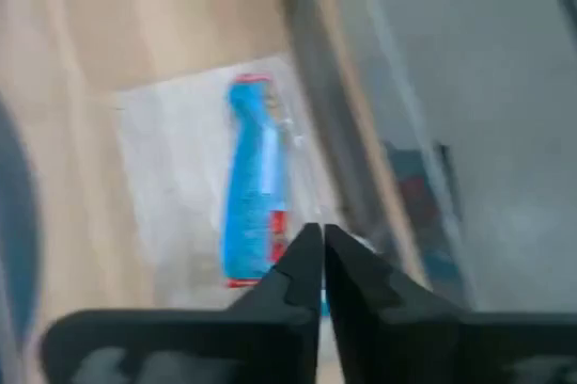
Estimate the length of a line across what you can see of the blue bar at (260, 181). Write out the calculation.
True size ~ 3.2 cm
Edge pixels: (229, 180), (284, 182)
Apparent size = sqrt((284 - 229)**2 + (182 - 180)**2) = 55 px
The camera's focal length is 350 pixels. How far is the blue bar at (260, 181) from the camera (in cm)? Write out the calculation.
Distance = focal length * true size / apparent size = 350 * 3.2 / 55 = 20.4 cm
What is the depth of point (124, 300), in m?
0.20
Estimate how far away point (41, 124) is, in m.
0.22
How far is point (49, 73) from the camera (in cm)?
22.2
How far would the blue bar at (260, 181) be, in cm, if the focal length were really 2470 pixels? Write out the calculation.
Distance = focal length * true size / apparent size = 2470 * 3.2 / 55 = 143.7 cm
